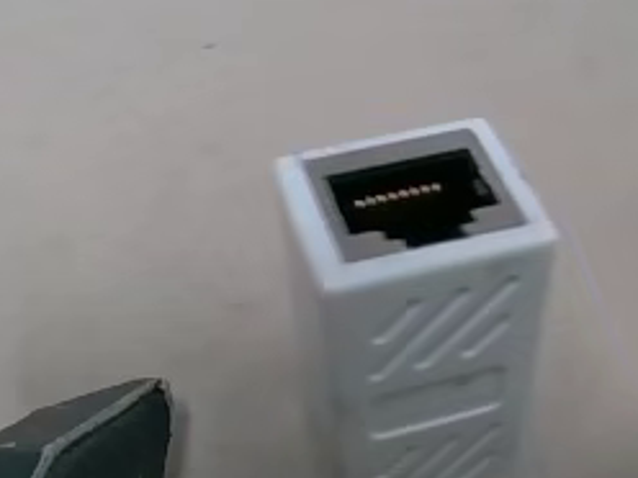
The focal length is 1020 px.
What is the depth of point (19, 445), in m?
0.074
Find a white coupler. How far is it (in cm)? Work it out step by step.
Position in the image: (412, 322)
Endpoints: (326, 339), (546, 298)
Apparent size = √((546 - 326)² + (339 - 298)²) = 224 px
Actual size ≈ 2.0 cm
Depth = focal length × actual size / apparent size = 1020 × 2.0 / 224 = 9.1 cm
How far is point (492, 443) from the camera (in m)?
0.098
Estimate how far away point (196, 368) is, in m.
0.114
